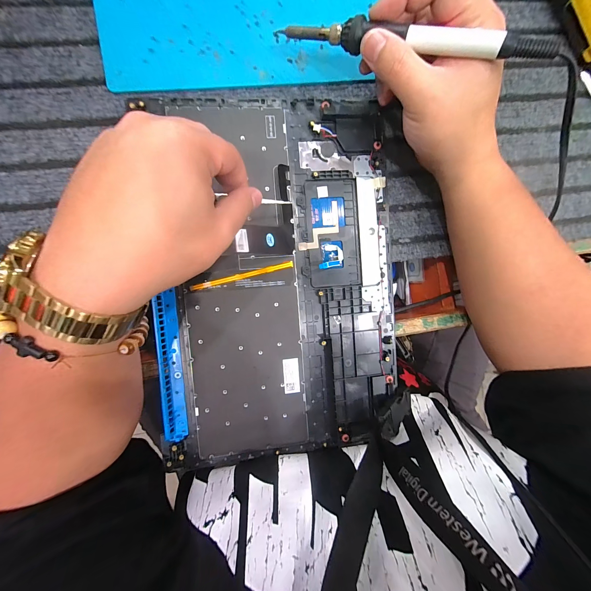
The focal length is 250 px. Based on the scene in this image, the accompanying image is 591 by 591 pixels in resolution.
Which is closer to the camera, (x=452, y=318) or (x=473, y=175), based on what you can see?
(x=473, y=175)

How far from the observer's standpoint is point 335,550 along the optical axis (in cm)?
17.1

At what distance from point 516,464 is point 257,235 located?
0.314 m

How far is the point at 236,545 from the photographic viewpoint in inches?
7.58

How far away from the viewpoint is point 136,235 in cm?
12.5

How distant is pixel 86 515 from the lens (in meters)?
0.187

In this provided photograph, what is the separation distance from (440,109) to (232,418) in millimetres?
321

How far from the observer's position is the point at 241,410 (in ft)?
0.841

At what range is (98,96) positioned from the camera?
23.6cm

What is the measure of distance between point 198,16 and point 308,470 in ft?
1.436

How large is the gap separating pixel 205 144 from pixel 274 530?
27.2 cm

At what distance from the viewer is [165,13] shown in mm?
238

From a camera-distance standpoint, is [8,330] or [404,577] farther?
[404,577]

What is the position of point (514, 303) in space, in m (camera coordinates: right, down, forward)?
(0.197, 0.007, 0.229)

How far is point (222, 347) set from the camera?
0.822 ft

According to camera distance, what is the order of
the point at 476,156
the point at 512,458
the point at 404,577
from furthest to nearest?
1. the point at 512,458
2. the point at 476,156
3. the point at 404,577

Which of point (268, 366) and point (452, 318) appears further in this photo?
point (452, 318)

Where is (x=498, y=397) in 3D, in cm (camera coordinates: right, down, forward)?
(22.0, 11.1, 27.7)

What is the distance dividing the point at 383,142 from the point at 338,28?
101 mm

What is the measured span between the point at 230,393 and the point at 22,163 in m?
0.284

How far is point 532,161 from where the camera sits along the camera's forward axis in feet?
0.941

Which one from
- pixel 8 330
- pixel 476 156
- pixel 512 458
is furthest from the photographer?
pixel 512 458

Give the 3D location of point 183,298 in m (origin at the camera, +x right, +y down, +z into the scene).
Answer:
(-0.108, 0.003, 0.246)
